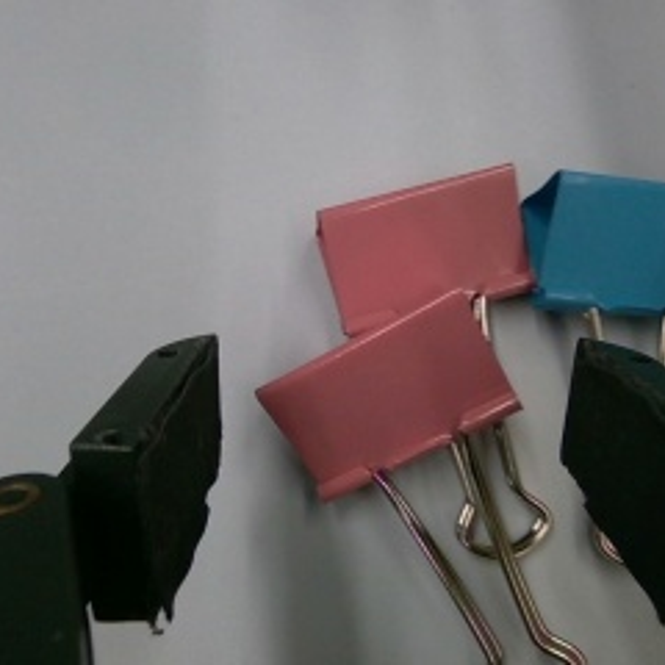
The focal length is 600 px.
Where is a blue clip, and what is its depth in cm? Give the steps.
Position in the image: (630, 239)
Endpoints: (629, 314), (638, 182)
Span in the image = √((638 − 629)² + (314 − 182)²) = 132 px
True span ≈ 2.7 cm
Distance = focal length × true span / span in the image = 600 × 2.7 / 132 = 12.3 cm
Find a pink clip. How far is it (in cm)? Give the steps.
Position in the image: (405, 389)
Endpoints: (293, 444), (490, 348)
Span in the image = √((490 − 293)² + (444 − 348)²) = 219 px
True span ≈ 4.0 cm
Distance = focal length × true span / span in the image = 600 × 4.0 / 219 = 11.0 cm
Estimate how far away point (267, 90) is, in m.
0.153
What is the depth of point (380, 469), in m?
0.113
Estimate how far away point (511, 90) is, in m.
0.154
